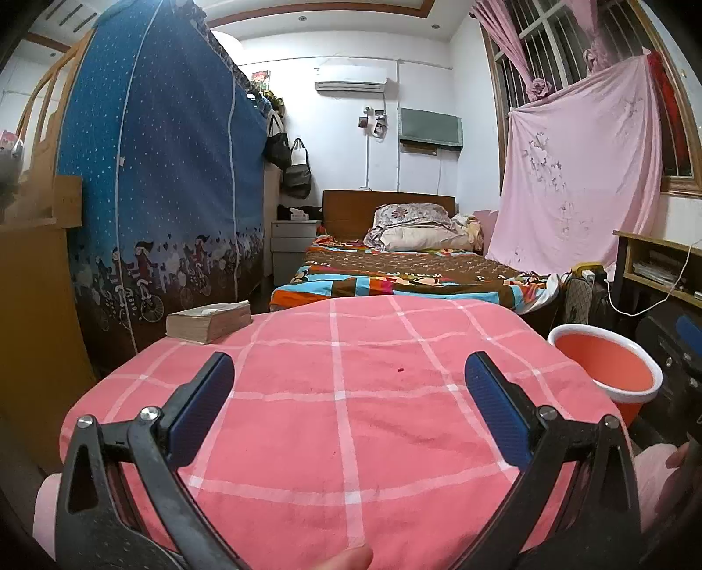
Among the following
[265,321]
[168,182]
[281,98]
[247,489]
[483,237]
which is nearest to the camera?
[247,489]

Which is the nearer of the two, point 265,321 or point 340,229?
point 265,321

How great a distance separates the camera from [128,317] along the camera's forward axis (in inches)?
24.43

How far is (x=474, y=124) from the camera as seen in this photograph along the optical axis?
7.149 ft

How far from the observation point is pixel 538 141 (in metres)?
1.320

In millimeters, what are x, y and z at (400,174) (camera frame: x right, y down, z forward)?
(579, -1135, 2714)

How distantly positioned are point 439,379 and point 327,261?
1.316 meters

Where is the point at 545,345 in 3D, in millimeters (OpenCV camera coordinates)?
(272, 91, 288)

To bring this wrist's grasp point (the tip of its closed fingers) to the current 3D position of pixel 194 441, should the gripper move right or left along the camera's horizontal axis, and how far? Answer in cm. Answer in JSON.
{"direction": "left", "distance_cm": 4.9}

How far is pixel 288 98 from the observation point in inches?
97.90

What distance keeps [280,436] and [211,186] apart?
1179mm

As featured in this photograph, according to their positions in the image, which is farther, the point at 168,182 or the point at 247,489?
the point at 168,182

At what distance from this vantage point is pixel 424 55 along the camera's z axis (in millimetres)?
2360

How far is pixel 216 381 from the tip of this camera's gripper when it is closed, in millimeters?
64

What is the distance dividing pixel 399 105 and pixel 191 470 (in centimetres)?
325.9

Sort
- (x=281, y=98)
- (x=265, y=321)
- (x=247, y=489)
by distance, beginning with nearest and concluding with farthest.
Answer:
(x=247, y=489), (x=265, y=321), (x=281, y=98)

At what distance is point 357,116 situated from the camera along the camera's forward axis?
2561 mm

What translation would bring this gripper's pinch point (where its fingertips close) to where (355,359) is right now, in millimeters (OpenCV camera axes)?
(10, 51, 153)

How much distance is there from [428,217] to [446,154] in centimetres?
101.3

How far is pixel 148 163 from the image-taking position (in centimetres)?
62.6

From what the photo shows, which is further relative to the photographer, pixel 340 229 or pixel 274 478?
pixel 340 229

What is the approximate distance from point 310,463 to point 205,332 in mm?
243

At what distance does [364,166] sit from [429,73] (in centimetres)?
154.4

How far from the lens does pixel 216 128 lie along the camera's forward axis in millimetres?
1037

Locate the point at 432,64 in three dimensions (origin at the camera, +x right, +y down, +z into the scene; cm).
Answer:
(105.0, -262.9, 239.3)

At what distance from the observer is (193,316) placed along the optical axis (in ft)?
1.092

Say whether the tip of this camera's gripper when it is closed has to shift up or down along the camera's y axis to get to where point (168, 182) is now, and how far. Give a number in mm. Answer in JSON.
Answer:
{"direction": "up", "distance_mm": 375}
